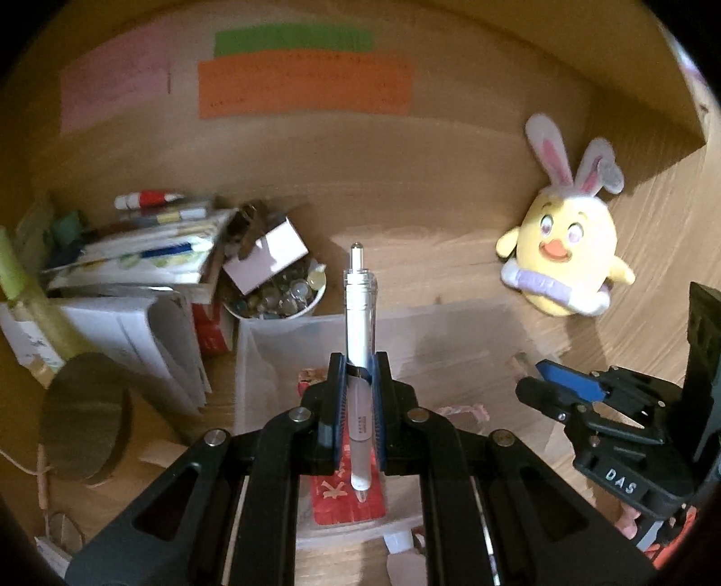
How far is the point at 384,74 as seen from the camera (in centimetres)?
20.8

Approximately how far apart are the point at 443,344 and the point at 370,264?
139 mm

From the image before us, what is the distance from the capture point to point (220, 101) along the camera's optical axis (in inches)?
7.29

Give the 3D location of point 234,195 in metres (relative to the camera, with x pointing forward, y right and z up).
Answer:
(0.252, -0.129, 0.098)

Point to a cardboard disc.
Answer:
[80, 414]

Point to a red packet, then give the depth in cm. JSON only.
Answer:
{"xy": [342, 500], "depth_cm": 16.2}

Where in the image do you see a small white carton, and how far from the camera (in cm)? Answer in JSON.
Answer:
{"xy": [266, 257], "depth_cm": 22.9}

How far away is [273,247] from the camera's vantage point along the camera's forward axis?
228 mm

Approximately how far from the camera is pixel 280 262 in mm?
235

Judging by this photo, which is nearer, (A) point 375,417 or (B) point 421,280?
(A) point 375,417

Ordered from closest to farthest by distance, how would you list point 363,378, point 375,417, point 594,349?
point 375,417
point 363,378
point 594,349

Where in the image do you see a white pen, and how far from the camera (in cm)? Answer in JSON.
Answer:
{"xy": [359, 307], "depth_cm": 11.5}

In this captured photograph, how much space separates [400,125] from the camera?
0.821ft

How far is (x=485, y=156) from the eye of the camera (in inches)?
11.58

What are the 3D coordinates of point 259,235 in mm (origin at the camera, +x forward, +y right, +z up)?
(217, -84, 47)

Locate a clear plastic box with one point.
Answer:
(253, 351)

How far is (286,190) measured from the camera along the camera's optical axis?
0.27m

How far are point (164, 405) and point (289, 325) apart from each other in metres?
0.14

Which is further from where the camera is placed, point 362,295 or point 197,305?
point 197,305

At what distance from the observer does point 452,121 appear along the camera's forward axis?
0.842 ft

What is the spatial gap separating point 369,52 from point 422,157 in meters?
0.13

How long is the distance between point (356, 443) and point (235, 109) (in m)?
0.28
